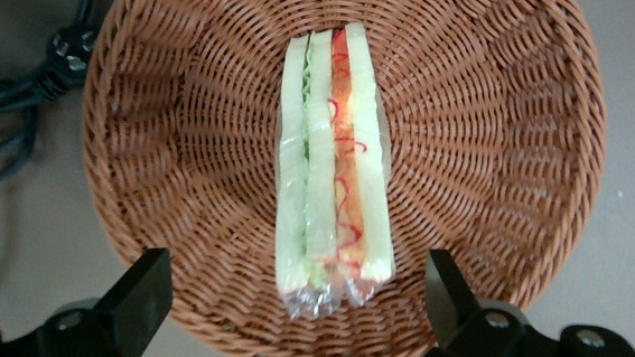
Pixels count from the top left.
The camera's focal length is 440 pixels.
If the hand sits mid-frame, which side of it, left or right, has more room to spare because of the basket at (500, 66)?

left

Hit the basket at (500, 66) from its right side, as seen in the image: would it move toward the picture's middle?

yes

